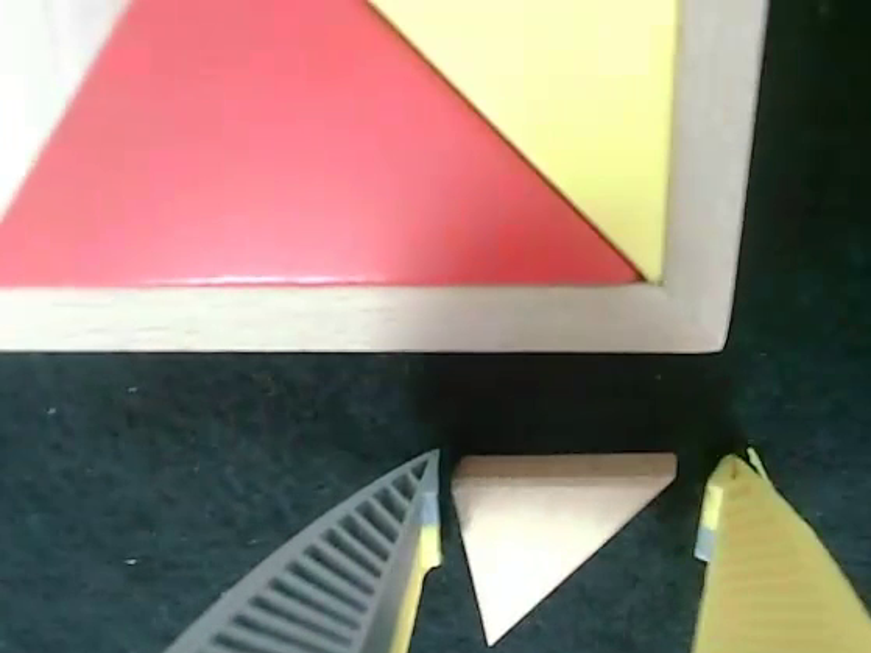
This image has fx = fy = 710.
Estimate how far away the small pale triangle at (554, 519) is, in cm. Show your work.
Physical span: about 2.3 cm
Edges: (497, 455), (588, 557)
Span in pixels = sqrt((588 - 497)^2 + (557 - 455)^2) = 137 px
Depth = focal length * physical span / span in pixels = 710 * 2.3 / 137 = 11.9 cm
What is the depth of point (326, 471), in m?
0.122
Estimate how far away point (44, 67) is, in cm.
10.0
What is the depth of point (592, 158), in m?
0.092
